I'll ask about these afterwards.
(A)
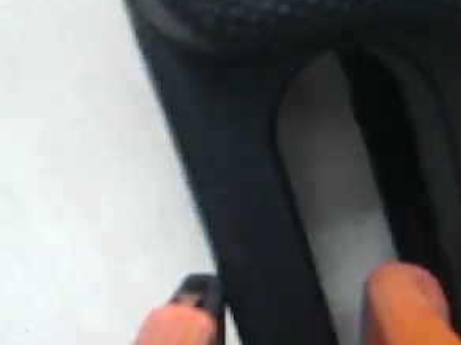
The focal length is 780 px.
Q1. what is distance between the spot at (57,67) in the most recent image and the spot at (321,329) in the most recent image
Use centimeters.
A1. 11 cm

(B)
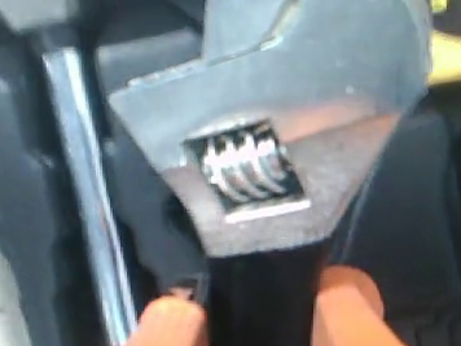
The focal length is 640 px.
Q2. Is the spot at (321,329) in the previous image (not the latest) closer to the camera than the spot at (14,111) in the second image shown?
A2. yep

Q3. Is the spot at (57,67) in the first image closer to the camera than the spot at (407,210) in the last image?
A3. nope

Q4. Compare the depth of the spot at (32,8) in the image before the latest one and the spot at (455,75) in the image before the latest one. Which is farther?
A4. the spot at (32,8) in the image before the latest one

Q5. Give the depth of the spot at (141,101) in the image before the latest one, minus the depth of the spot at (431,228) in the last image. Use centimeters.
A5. 4 cm

